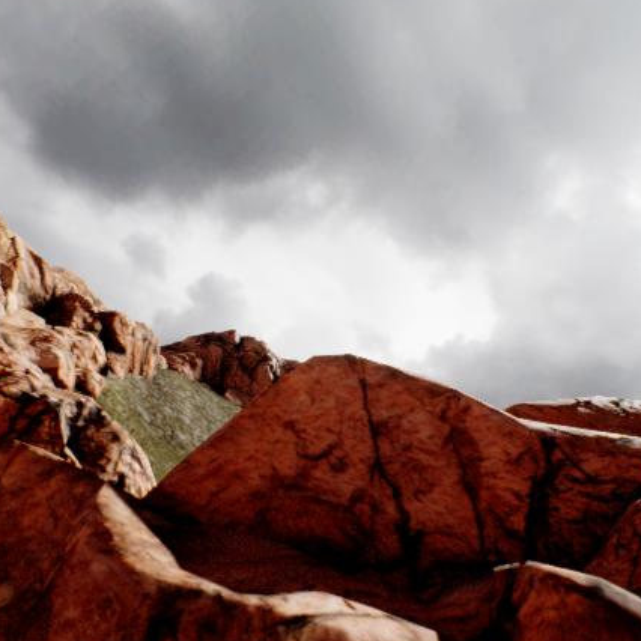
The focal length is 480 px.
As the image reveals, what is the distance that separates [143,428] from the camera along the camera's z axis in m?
41.4

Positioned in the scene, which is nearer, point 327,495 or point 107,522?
point 107,522

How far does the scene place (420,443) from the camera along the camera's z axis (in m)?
21.1

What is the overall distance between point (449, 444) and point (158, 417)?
33.5 metres

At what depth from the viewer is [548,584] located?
34.0 ft

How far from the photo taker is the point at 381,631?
965cm

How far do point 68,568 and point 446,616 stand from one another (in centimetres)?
920

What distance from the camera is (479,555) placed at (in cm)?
1754

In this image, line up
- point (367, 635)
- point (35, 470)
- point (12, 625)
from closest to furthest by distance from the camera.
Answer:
point (367, 635) < point (12, 625) < point (35, 470)

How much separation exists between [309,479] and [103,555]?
35.3 feet

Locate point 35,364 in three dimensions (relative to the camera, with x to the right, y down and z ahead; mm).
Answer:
(-19794, 3149, 32279)

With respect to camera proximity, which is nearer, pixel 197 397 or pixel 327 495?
pixel 327 495

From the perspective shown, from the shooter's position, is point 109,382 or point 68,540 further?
point 109,382

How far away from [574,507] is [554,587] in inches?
314

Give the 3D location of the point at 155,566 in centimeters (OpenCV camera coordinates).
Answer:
(-395, 591, 1105)

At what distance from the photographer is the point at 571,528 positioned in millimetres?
16768

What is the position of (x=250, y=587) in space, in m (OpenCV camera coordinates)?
(-1.68, 6.39, 11.10)

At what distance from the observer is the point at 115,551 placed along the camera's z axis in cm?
1104

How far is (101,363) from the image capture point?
146 feet

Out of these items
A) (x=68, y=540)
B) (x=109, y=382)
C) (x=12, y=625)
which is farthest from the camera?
(x=109, y=382)

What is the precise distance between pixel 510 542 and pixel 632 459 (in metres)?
5.42

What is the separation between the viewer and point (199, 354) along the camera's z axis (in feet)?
235

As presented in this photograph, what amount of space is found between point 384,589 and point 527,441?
9.32 metres
